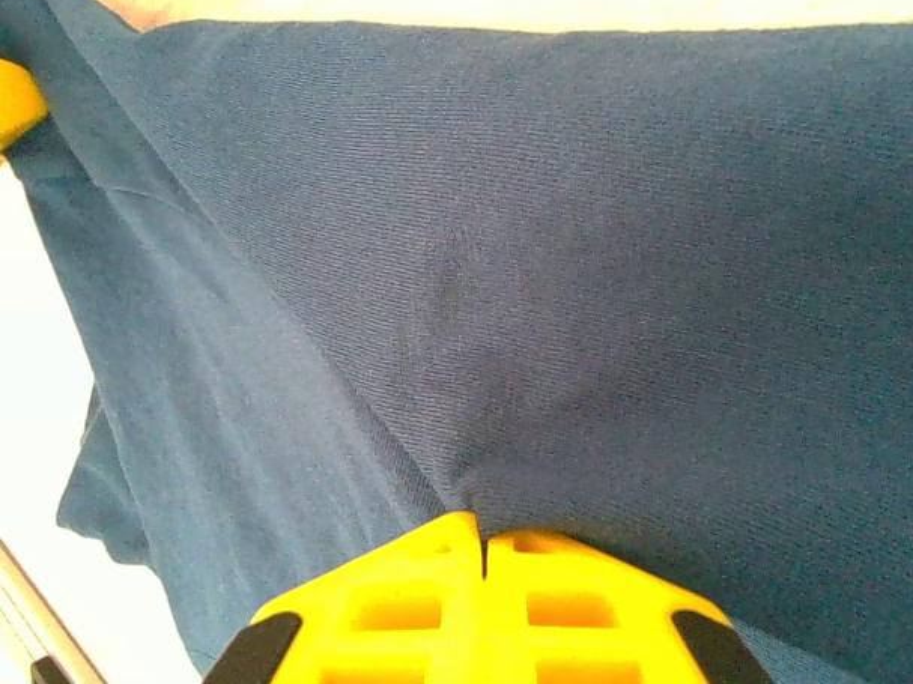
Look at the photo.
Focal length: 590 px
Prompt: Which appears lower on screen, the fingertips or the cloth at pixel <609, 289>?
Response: the fingertips

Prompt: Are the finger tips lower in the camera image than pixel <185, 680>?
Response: no

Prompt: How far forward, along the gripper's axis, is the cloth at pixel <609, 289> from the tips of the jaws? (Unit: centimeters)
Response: 1.7 centimeters

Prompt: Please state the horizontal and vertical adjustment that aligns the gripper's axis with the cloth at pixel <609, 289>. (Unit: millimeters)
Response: 19 millimeters to the right, 37 millimeters up

